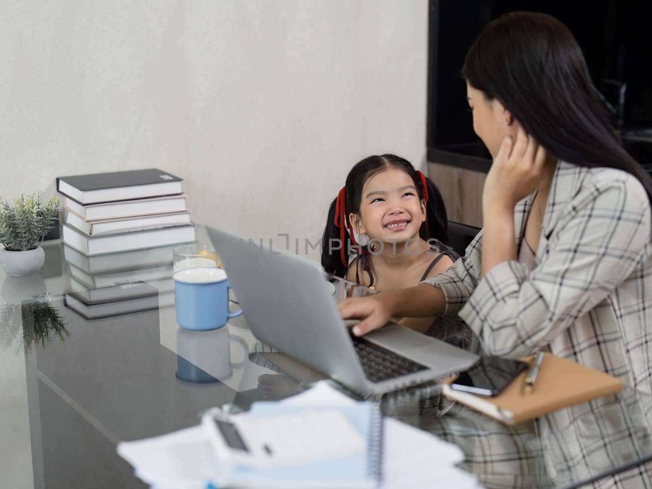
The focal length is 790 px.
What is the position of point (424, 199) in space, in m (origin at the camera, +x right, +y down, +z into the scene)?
(0.25, -0.11, 1.96)

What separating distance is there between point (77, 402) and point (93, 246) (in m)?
0.82

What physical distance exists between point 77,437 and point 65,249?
48 centimetres

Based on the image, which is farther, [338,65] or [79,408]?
[338,65]

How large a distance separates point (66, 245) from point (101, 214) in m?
0.17

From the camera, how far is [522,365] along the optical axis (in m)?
1.10

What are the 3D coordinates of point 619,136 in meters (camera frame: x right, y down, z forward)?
(1.03, -0.38, 2.77)

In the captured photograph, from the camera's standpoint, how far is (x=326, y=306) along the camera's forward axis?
1.02 m

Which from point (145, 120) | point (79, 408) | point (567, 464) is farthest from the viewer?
point (145, 120)

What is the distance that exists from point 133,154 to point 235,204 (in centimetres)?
36

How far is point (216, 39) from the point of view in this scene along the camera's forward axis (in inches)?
89.6

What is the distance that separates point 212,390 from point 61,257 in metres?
0.94

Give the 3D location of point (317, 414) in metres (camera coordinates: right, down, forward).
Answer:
(-0.01, 0.18, 0.82)

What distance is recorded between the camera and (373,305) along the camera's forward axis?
127 centimetres

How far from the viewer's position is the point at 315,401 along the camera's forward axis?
894 millimetres

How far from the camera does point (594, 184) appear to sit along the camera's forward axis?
1124 millimetres

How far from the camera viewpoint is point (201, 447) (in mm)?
828

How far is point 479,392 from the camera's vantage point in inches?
40.2

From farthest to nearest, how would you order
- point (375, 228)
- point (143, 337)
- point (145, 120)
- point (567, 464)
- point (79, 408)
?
1. point (145, 120)
2. point (375, 228)
3. point (143, 337)
4. point (79, 408)
5. point (567, 464)

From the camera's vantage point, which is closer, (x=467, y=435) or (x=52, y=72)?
(x=467, y=435)

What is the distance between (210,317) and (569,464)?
66 cm

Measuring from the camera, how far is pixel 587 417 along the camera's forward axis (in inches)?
39.8

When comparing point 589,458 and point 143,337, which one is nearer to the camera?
point 589,458
